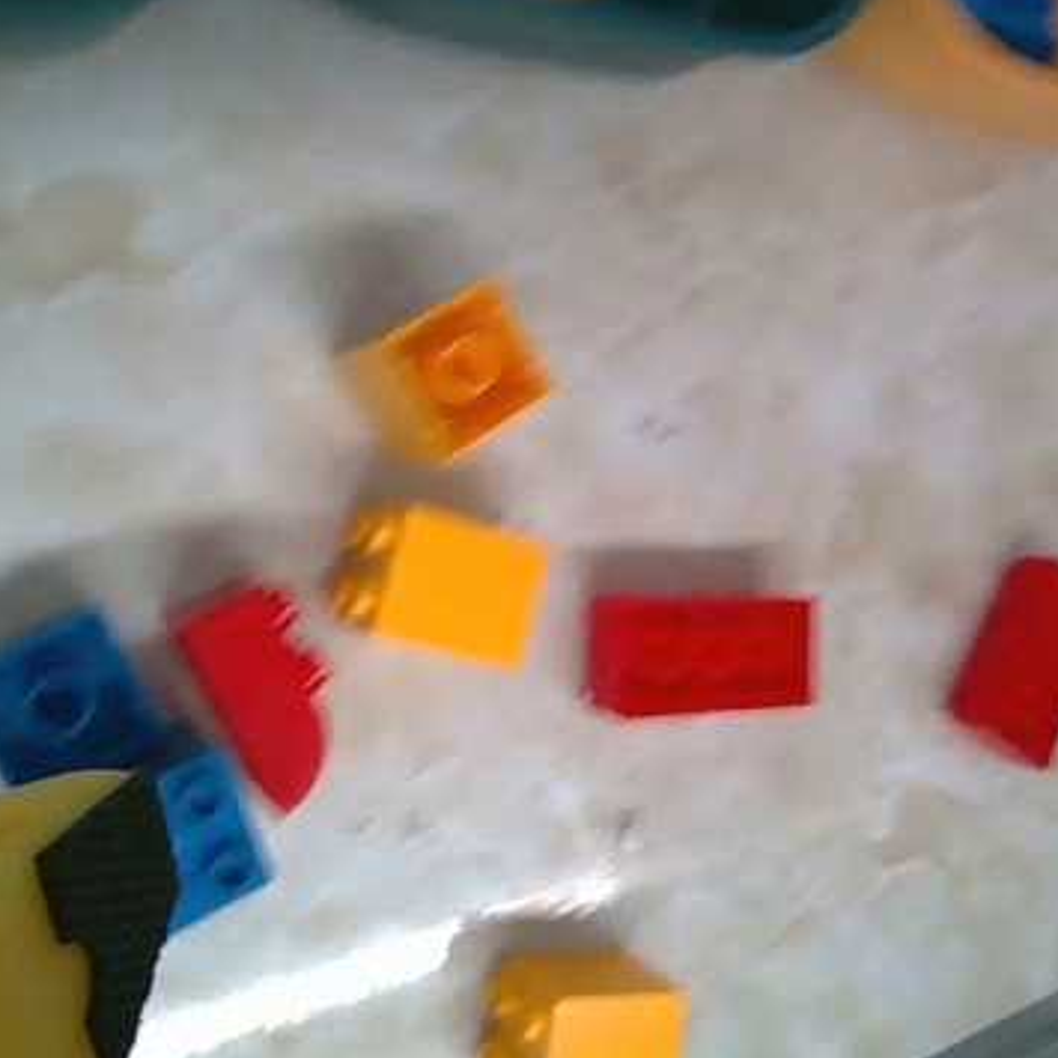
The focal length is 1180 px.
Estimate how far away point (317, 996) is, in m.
0.286
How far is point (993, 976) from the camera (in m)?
0.395
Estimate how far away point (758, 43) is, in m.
0.283
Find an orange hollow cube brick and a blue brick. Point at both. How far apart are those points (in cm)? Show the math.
Orange hollow cube brick: at (588, 1026), depth ≈ 28.6 cm
Blue brick: at (58, 704), depth ≈ 24.3 cm
Gap across the image ≈ 14.2 cm
Depth gap = 28.6 - 24.3 = 4.3 cm
Straight-line distance = √(gap across the image² + depth gap²) = √(14.2² + 4.3²) = 14.8 cm
